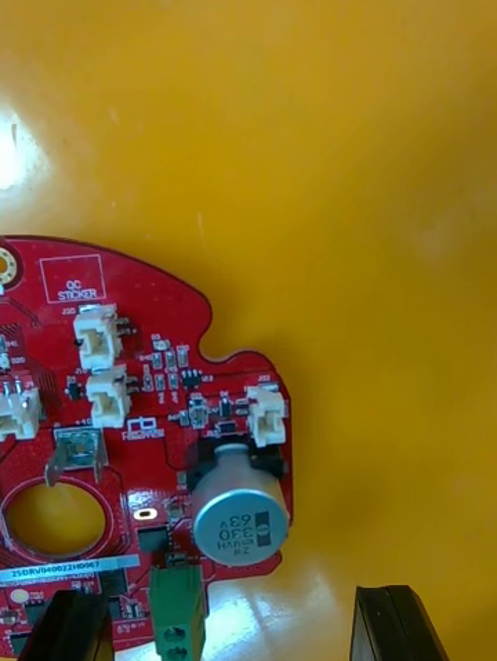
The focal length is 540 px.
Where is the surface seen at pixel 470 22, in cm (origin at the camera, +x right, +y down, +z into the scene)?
(4.0, -5.5, 9.9)

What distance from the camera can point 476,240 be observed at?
107 millimetres

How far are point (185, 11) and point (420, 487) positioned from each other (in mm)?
103

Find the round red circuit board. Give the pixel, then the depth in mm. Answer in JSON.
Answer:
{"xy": [73, 392], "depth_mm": 91}

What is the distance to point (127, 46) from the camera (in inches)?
3.66

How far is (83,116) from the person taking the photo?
9.4 centimetres

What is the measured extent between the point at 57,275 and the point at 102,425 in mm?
25

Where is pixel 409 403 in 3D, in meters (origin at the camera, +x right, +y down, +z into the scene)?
(0.033, 0.015, 0.112)

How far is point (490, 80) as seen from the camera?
0.334ft

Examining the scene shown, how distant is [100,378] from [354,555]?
2.77 inches

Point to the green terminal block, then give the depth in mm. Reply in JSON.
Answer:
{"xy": [177, 623], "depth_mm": 97}

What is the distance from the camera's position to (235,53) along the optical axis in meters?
0.095

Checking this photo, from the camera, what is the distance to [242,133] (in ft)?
0.321

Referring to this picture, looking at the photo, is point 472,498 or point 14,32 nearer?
point 14,32

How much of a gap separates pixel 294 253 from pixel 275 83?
0.098 ft

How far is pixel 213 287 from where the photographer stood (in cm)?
10.2

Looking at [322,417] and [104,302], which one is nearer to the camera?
[104,302]

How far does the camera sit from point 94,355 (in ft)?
0.270
